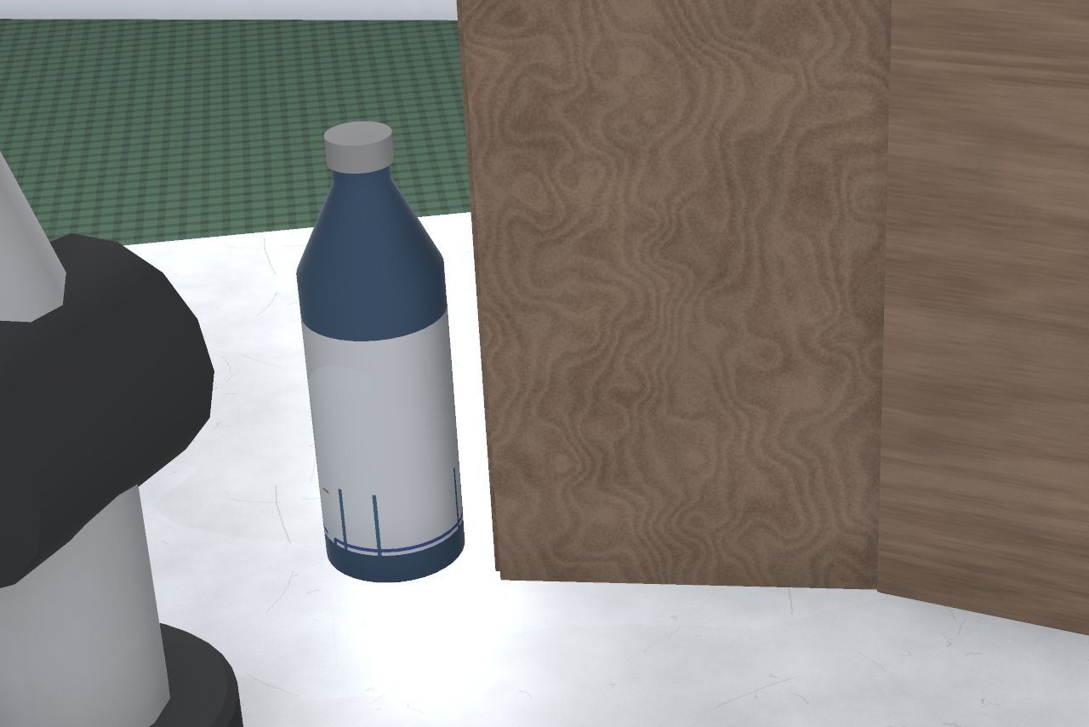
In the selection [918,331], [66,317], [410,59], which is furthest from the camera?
[410,59]

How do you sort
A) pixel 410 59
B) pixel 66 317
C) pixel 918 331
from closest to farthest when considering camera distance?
pixel 66 317 → pixel 918 331 → pixel 410 59

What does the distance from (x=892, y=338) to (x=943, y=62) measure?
0.417ft

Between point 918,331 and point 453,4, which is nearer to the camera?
point 918,331

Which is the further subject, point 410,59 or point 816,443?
point 410,59

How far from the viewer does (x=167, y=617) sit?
1013 mm

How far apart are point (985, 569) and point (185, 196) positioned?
245.5cm

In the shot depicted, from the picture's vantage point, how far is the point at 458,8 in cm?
91.0

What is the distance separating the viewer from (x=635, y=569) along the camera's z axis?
1016 millimetres

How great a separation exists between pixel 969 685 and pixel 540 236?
0.266 m

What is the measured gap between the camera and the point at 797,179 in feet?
3.014

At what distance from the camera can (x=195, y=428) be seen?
0.861 meters

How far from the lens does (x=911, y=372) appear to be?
0.942 m

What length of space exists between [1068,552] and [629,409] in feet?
0.658

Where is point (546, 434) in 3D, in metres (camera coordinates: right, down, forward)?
(0.001, 0.032, 0.989)

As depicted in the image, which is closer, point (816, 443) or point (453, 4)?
point (816, 443)

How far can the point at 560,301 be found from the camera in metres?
0.958

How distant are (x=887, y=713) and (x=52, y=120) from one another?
2.905m

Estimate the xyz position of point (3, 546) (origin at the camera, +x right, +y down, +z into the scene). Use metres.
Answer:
(-0.195, 0.066, 0.791)

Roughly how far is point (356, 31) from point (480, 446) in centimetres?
289.1

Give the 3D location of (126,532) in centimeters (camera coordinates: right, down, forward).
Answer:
(-16.1, 6.5, 84.2)

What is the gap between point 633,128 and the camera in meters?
0.917

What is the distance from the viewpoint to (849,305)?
3.091 feet
